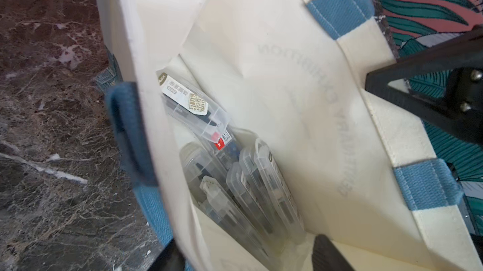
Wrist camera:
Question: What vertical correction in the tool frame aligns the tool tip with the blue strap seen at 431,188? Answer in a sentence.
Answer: The up/down offset of the blue strap seen at 431,188 from the tool axis, in the end effector's frame, is 4.4 centimetres down.

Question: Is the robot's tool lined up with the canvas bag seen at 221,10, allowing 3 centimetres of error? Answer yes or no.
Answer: No.

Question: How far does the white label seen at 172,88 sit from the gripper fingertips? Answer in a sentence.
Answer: The straight-line distance between the gripper tips and the white label seen at 172,88 is 19.9 centimetres.

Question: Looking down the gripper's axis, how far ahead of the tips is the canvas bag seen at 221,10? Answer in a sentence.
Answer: The forward distance from the fingertips along the tool axis to the canvas bag seen at 221,10 is 15.3 centimetres.

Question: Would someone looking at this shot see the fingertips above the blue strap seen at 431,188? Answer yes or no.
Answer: No.

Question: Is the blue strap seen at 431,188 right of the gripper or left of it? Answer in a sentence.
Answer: The blue strap seen at 431,188 lies to the gripper's right.

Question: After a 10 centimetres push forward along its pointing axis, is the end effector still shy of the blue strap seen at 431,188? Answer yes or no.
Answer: No.

